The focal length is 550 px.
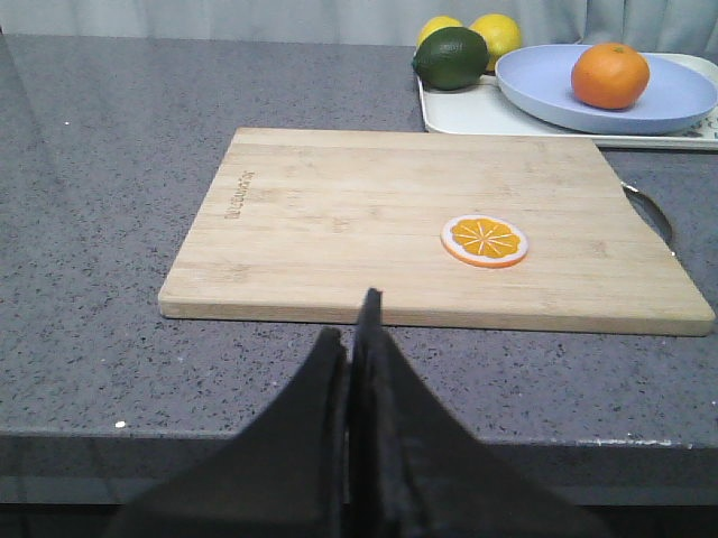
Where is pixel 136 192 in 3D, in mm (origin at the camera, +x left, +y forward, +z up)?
(184, 454, 43)

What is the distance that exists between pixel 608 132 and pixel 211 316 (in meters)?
0.408

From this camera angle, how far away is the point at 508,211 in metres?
0.410

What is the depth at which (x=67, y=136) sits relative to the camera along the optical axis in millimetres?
536

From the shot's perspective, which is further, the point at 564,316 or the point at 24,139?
the point at 24,139

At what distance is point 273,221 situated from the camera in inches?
15.49

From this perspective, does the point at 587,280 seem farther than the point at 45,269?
No

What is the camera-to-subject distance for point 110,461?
0.923 feet

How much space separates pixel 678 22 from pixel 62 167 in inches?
31.21

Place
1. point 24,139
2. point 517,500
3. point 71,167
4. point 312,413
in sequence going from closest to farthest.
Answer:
point 517,500
point 312,413
point 71,167
point 24,139

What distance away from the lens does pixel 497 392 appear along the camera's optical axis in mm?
295

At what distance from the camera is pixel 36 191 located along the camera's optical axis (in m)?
0.453

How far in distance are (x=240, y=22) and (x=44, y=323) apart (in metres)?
0.575

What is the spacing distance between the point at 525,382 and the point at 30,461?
0.854 feet

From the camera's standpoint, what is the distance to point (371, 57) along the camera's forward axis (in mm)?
748

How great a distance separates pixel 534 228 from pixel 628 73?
262mm

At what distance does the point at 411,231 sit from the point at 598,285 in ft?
0.410

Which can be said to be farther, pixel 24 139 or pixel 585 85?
pixel 585 85

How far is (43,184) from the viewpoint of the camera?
462 millimetres

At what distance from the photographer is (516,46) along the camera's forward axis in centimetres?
66.7

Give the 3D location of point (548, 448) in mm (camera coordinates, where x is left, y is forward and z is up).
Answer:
(-93, 273, -101)

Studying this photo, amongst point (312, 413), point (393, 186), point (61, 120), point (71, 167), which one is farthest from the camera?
point (61, 120)

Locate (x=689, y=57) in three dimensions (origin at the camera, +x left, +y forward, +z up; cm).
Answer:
(-42.5, 71.6, 24.1)
